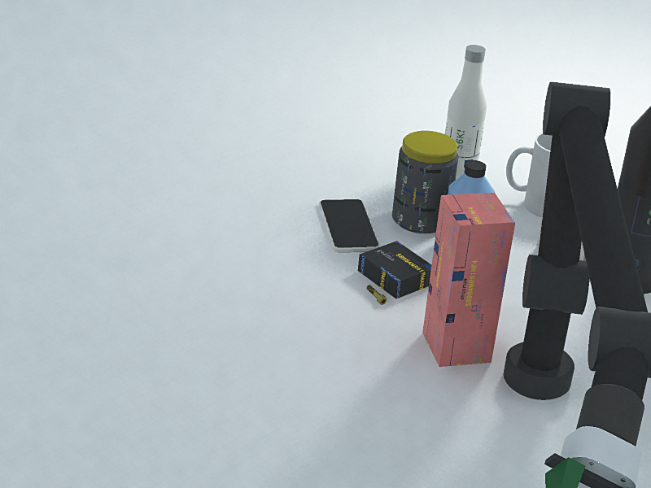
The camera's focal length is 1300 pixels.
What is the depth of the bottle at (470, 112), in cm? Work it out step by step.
Physical size ~ 5.9 cm
Edge pixels: (447, 109), (485, 115)
Size in pixels = sqrt((485 - 447)**2 + (115 - 109)**2) = 38 px
Distance = focal length * physical size / size in pixels = 1300 * 5.9 / 38 = 201.8 cm
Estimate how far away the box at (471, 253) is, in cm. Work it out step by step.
Physical size ~ 22.5 cm
Edge pixels: (457, 364), (480, 193)
Size in pixels = sqrt((480 - 457)**2 + (364 - 193)**2) = 173 px
Distance = focal length * physical size / size in pixels = 1300 * 22.5 / 173 = 169.1 cm
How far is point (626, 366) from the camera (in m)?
1.272
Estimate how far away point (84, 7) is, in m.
2.621
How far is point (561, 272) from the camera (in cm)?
155.5
